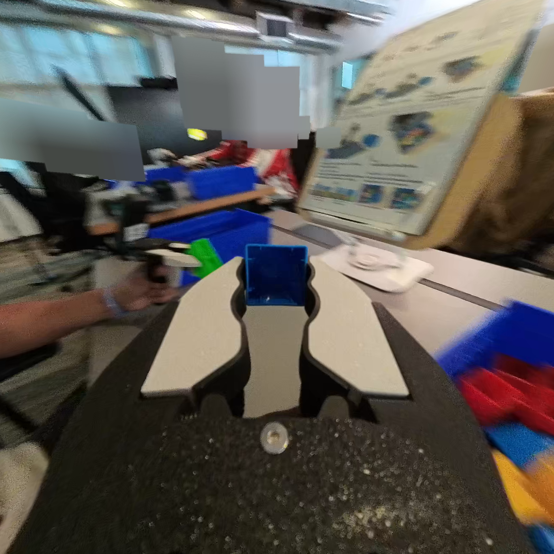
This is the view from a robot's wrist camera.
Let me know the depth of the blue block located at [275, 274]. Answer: 12.0 cm, roughly.
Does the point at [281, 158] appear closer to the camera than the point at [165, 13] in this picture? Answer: yes
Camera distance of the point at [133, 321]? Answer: Around 46.6 cm.
